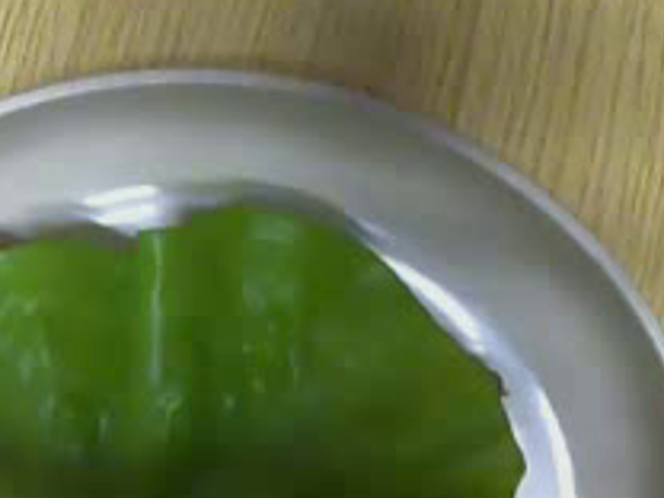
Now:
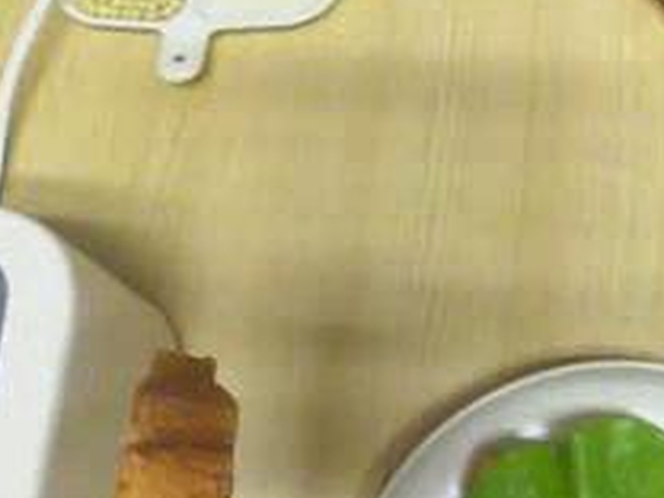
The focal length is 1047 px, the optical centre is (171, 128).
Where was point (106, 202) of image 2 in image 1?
out of view
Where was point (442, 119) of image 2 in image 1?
out of view
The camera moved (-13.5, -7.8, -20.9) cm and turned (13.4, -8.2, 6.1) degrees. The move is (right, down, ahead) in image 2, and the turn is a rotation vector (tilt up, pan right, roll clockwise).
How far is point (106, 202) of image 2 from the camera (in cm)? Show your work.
In image 1: out of view, so can't triangulate
Depth ≈ 50.9 cm
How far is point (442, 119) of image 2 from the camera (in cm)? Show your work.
In image 1: out of view, so can't triangulate
Depth ≈ 48.9 cm
